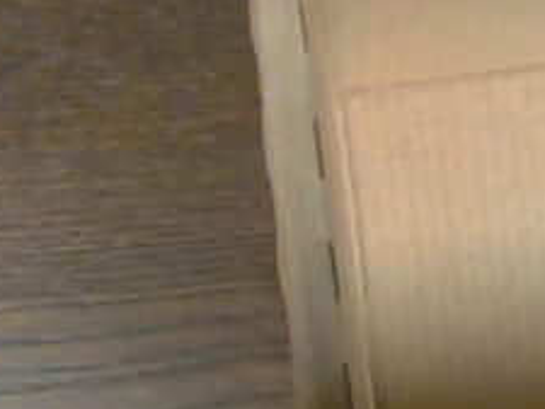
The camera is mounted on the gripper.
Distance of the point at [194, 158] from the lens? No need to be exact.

about 17 centimeters

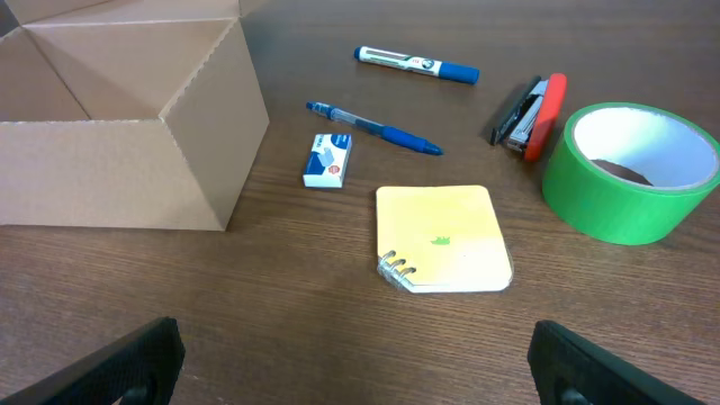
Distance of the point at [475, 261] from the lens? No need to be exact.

about 23 centimeters

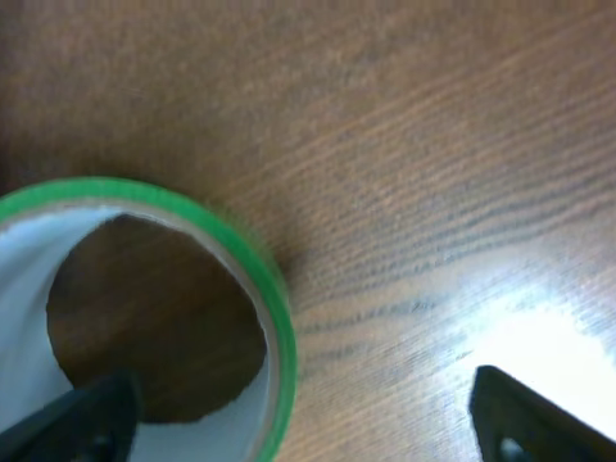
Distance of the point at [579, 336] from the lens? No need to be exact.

about 16 centimeters

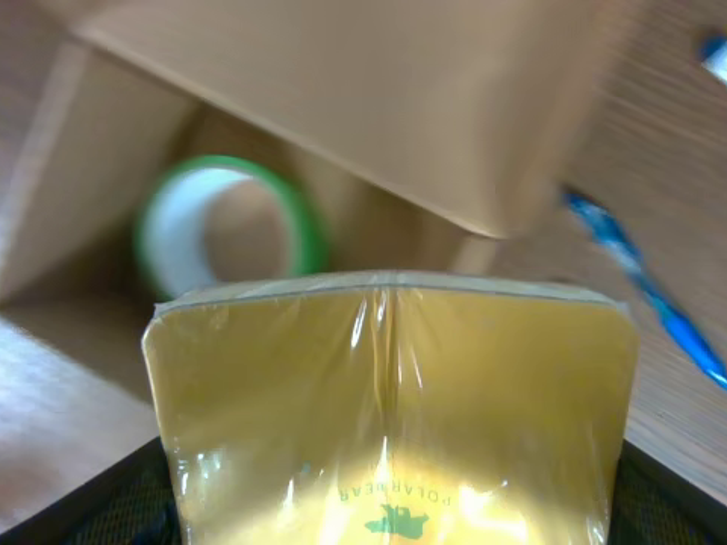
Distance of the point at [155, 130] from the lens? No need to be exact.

about 28 centimeters

